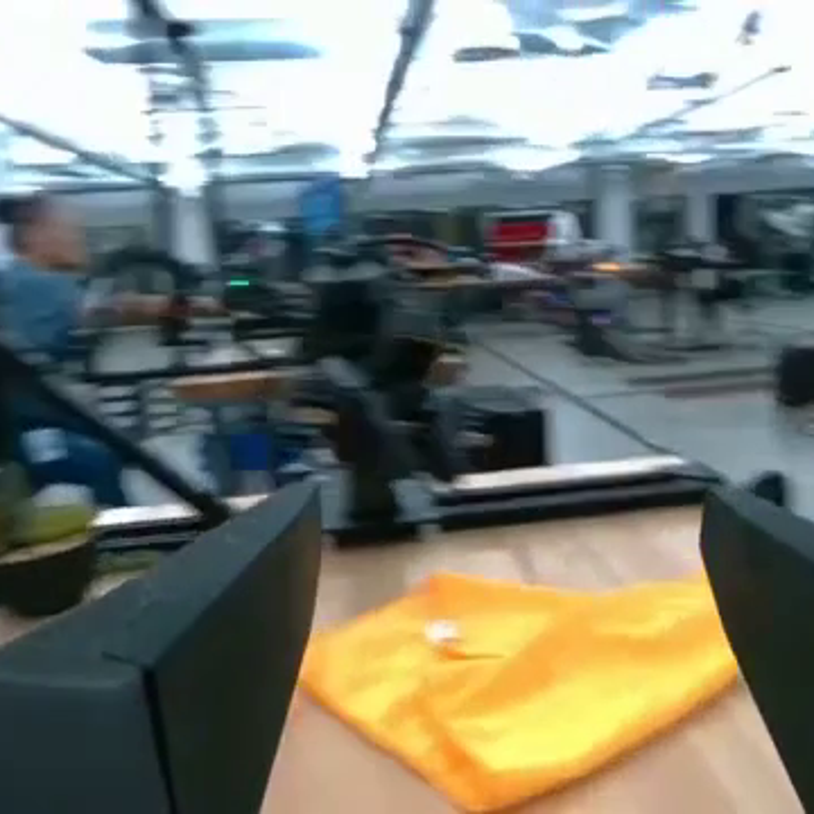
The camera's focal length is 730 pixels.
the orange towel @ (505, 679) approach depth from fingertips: 27.3 centimetres
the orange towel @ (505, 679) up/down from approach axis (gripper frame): down 26.4 centimetres
